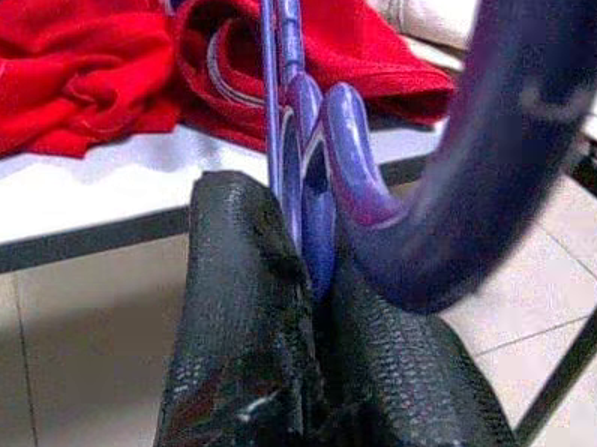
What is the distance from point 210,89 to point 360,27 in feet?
0.24

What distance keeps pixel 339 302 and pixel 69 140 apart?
0.20 meters

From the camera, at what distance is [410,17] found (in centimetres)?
33.8

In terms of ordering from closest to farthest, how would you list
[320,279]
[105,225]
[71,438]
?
[320,279], [105,225], [71,438]

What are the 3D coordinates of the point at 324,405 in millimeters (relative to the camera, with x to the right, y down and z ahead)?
(3, 19, 66)

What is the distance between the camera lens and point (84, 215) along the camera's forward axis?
0.22m

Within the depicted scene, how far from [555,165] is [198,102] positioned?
228 millimetres

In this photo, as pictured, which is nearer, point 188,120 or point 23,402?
point 188,120

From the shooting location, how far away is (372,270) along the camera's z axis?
57mm

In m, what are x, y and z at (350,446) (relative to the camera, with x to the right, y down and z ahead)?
(0.005, 0.022, 0.062)

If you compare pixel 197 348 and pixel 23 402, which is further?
pixel 23 402

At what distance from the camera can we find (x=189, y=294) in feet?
0.22

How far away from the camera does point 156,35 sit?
248 millimetres

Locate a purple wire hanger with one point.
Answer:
(536, 54)

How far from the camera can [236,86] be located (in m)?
0.25

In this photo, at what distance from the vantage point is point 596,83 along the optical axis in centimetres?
5.1

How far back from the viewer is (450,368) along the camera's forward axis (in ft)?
0.21
